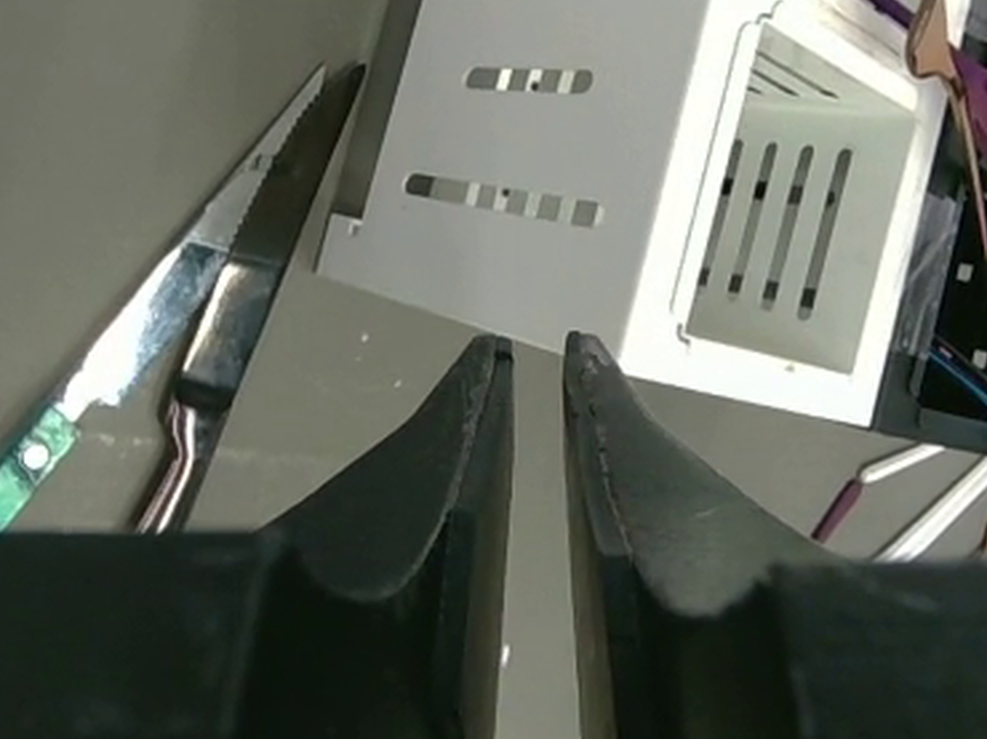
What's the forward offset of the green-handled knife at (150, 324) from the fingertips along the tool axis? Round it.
Estimated 8 centimetres.
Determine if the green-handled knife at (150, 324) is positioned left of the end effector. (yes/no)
Yes
